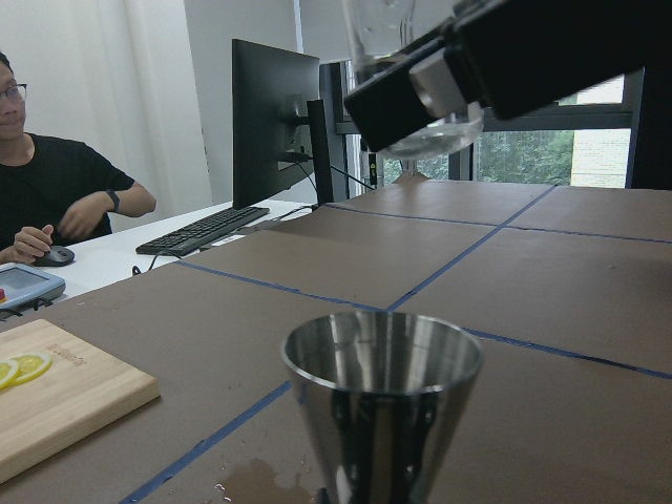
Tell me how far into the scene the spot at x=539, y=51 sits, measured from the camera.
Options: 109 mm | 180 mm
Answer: 109 mm
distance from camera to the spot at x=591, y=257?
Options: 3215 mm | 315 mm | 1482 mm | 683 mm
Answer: 683 mm
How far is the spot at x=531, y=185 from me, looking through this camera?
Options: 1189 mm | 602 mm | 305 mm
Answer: 1189 mm
